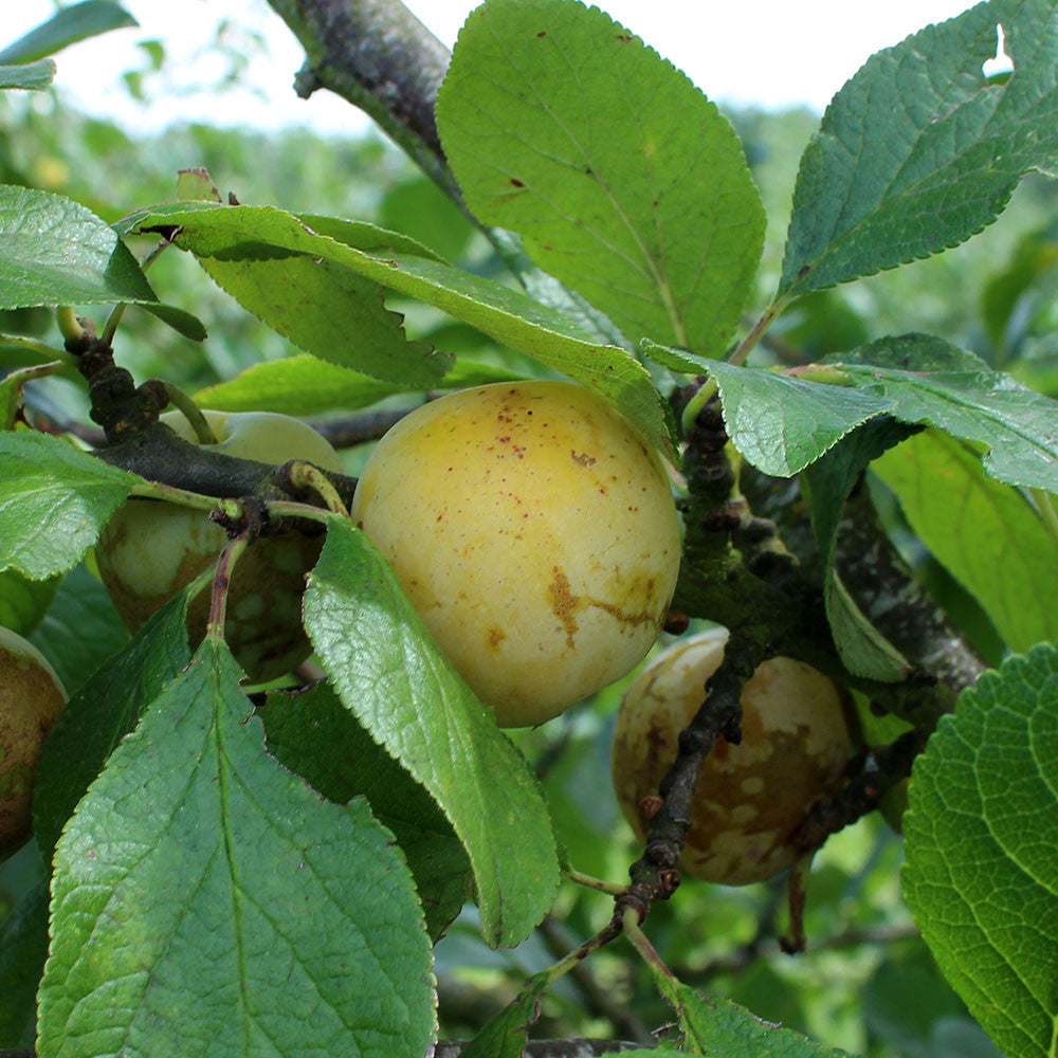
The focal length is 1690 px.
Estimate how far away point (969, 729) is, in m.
0.179
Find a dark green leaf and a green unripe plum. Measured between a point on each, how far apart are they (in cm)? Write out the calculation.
Dark green leaf: pixel (426, 288), depth ≈ 18.6 cm
Green unripe plum: pixel (527, 541), depth ≈ 19.4 cm
Offset in the image plane ≈ 3.0 cm
Depth offset = 19.4 - 18.6 = 0.8 cm
Total distance = √(offset in the image plane² + depth offset²) = √(3.0² + 0.8²) = 3.1 cm
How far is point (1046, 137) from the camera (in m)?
0.221
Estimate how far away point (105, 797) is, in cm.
17.6
